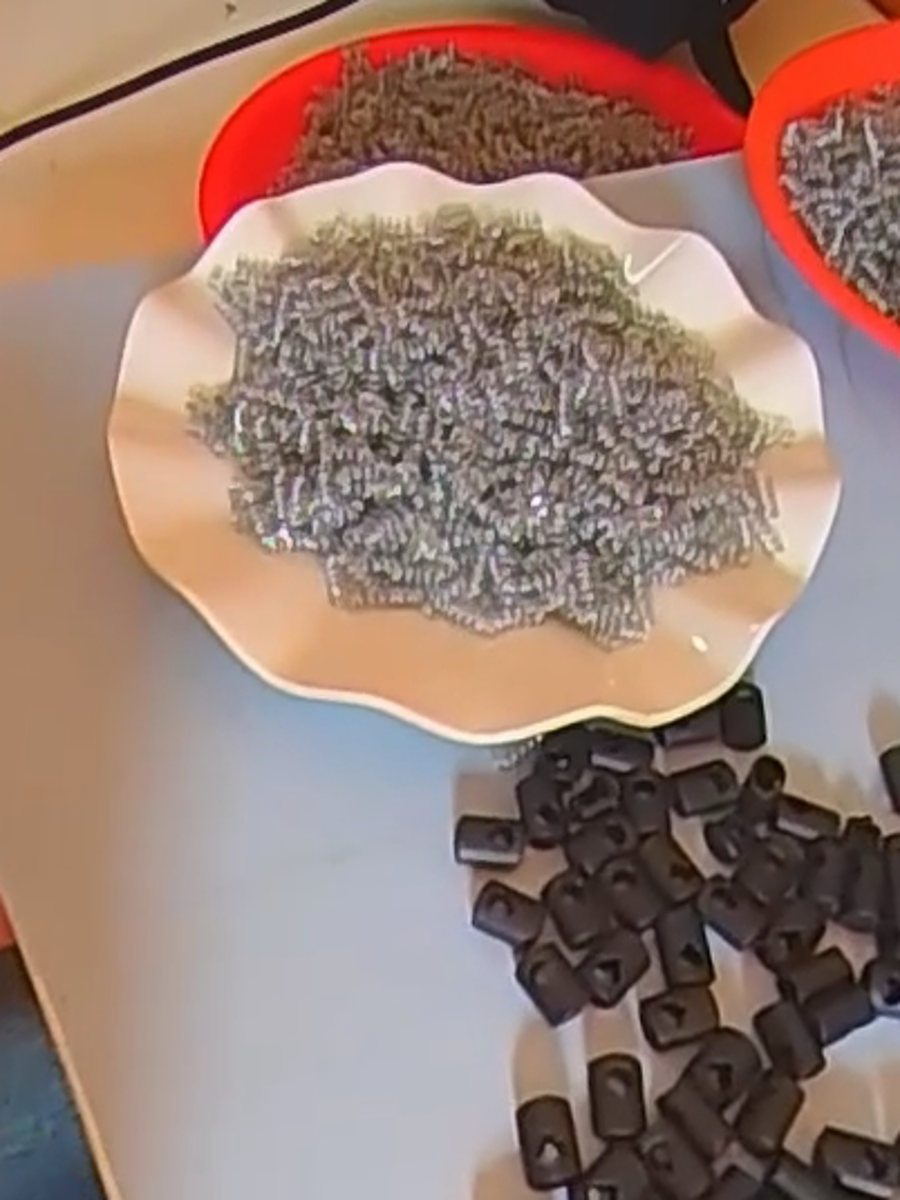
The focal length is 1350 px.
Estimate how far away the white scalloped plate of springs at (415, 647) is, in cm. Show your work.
Edge pixels: (107, 456), (833, 456)
Physical span ≈ 19.1 cm
Span in the image = 833 − 107 = 726 px
Distance = focal length × physical span ÷ span in the image = 1350 × 19.1 ÷ 726 = 35.5 cm
